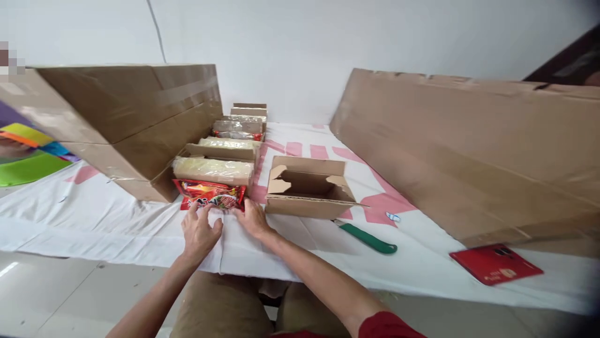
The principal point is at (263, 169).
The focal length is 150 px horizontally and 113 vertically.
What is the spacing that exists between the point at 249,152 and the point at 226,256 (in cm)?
35.5

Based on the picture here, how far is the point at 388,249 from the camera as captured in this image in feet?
1.22

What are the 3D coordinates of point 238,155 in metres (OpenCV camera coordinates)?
(-0.075, -0.057, 0.449)

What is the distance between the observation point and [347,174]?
0.60 metres

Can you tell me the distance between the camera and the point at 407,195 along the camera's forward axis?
1.671 feet

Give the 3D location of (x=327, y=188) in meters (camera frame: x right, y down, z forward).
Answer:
(0.189, 0.072, 0.428)

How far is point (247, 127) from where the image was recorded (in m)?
0.64

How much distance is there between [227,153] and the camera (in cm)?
44.3

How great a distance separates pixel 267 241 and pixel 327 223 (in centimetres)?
20.2

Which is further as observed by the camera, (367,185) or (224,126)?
(224,126)

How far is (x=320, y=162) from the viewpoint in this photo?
0.42 meters

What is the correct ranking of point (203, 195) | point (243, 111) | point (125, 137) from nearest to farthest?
point (125, 137) < point (203, 195) < point (243, 111)

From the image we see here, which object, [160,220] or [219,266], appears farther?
[160,220]

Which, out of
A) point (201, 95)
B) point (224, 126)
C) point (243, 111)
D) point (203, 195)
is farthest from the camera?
point (243, 111)

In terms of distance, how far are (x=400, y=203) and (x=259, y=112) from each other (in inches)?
32.46

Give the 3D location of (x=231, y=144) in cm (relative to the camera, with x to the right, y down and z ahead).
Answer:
(-10.9, -11.8, 52.5)

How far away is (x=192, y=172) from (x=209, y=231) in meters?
0.20

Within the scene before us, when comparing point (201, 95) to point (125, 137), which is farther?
point (201, 95)

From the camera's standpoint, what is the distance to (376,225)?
430mm

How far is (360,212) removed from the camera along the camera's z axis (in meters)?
0.46

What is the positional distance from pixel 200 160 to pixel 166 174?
116 millimetres

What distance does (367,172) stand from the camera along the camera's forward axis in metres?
0.62

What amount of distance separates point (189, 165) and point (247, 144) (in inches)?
8.25
